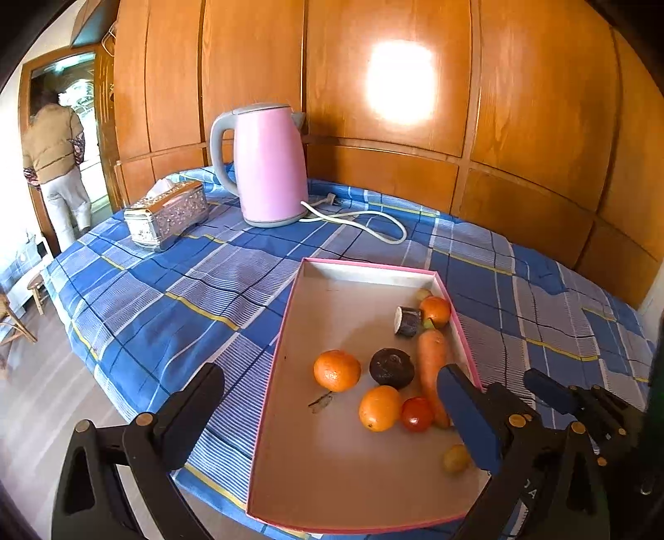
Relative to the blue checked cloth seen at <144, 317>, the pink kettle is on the right in the image.
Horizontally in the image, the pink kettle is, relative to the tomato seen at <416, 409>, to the left.
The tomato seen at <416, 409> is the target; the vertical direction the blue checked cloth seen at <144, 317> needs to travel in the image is down.
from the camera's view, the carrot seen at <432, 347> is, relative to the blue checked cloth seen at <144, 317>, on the right.
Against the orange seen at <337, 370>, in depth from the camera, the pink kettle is farther.
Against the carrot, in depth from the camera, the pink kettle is farther.
